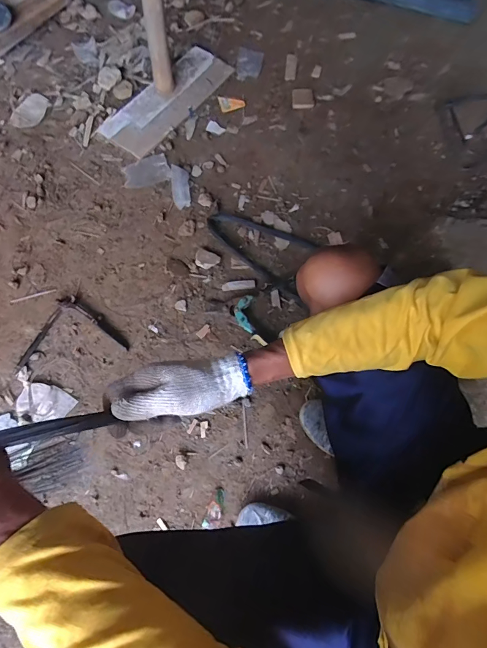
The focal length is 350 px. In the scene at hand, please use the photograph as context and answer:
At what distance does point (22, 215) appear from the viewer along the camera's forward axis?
40.05 inches

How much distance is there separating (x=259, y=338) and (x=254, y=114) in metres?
0.79

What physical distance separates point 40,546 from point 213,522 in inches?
21.83

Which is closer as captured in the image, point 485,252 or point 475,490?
point 475,490

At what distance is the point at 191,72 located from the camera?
124.9 cm

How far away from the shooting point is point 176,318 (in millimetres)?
916

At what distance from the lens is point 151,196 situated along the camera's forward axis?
106.3 cm

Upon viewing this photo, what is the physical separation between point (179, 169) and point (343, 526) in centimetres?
102.4

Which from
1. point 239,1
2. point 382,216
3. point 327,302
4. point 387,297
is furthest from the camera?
point 239,1

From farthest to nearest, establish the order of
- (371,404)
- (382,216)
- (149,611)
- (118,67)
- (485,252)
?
(118,67)
(382,216)
(485,252)
(371,404)
(149,611)

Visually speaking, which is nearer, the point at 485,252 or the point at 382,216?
the point at 485,252

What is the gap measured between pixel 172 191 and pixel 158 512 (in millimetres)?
879

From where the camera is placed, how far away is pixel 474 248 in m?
0.92

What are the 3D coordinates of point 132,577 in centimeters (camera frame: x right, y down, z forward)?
(-9.8, 22.2, 30.5)

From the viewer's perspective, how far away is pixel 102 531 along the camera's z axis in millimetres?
325

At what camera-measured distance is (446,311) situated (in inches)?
14.25

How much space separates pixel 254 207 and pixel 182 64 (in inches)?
26.87

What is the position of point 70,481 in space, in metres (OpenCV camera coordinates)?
(-0.387, 0.352, 0.775)

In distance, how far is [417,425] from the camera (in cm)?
51.1

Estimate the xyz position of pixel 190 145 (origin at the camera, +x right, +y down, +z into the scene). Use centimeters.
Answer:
(-17.3, -58.4, 113.4)

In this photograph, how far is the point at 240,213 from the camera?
103.5 centimetres

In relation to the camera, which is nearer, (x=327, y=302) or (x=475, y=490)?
(x=475, y=490)

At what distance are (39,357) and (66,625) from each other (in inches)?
28.77
